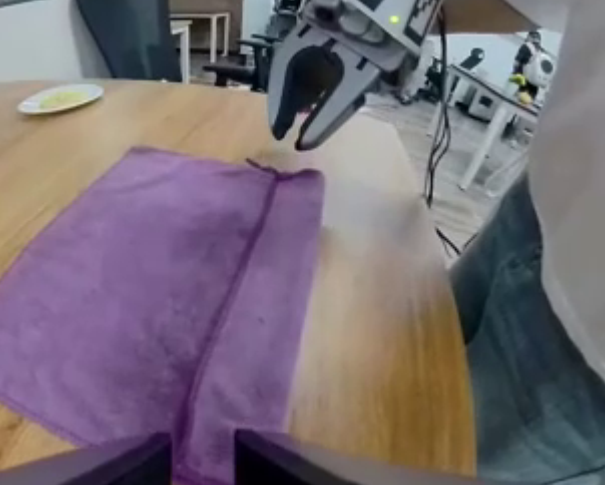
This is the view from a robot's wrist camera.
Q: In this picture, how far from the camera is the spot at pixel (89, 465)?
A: 5.5 cm
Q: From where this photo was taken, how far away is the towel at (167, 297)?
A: 18.3 cm
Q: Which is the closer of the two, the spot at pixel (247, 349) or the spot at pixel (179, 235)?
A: the spot at pixel (247, 349)
